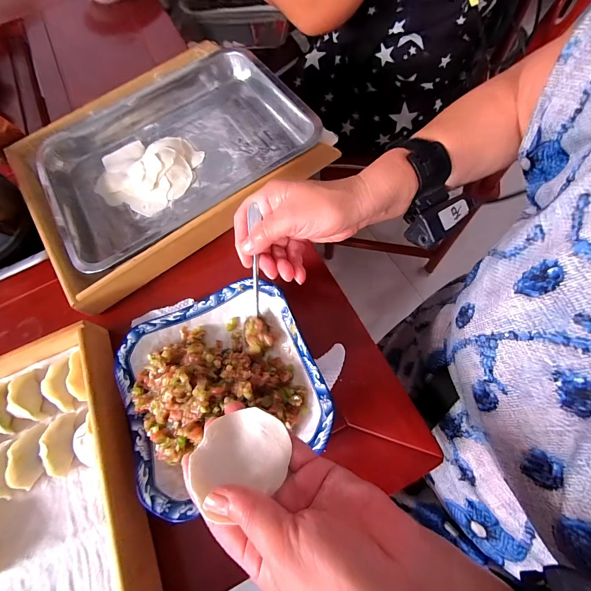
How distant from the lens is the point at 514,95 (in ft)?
0.898

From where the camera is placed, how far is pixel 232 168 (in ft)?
1.400

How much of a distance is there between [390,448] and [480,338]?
0.446ft

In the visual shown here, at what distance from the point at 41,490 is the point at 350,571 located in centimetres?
32.1

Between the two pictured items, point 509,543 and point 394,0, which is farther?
point 394,0

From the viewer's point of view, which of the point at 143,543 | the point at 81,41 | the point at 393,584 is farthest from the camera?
the point at 81,41

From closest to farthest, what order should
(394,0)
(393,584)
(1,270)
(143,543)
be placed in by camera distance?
(393,584), (143,543), (1,270), (394,0)

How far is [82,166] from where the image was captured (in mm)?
459

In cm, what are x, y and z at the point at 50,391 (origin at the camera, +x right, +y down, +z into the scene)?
(-24.5, 9.6, 30.9)

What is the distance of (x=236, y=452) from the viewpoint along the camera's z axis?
21.4 cm

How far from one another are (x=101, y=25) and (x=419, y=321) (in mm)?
856

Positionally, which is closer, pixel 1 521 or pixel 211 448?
pixel 211 448

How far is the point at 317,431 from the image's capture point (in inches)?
10.54

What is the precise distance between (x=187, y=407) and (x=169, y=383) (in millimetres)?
28

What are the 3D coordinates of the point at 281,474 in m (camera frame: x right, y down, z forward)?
(-0.010, 0.121, 0.208)

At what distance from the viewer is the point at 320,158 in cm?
40.0

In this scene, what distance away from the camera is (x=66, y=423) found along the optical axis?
0.312 metres

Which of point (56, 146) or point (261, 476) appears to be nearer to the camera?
point (261, 476)

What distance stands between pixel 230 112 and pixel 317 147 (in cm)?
18.6

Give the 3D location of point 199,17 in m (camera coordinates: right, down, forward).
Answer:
(-0.311, -0.907, 1.004)

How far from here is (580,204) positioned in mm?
182

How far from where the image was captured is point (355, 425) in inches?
11.80

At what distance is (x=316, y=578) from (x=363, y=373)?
18.8 cm
